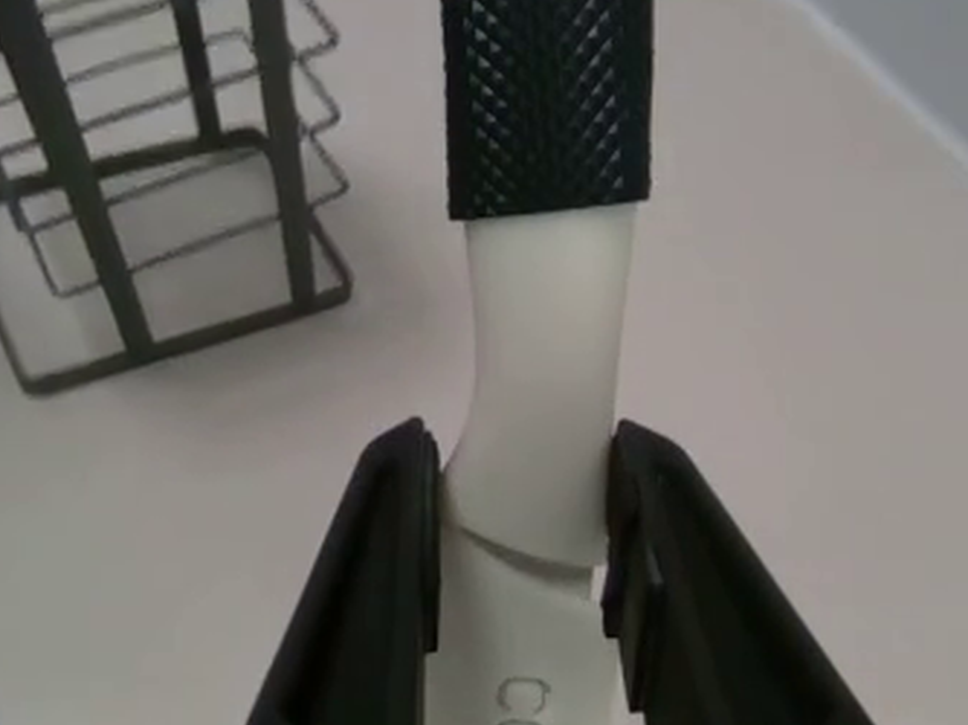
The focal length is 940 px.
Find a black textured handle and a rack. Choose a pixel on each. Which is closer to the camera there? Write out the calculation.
Black textured handle: pixel (549, 15), depth ≈ 9.5 cm
Rack: pixel (85, 59), depth ≈ 48.2 cm
Compare the depths: 9.5 < 48.2
Answer: black textured handle
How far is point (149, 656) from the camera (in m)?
0.334
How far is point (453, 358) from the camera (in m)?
0.411
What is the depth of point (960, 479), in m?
0.405
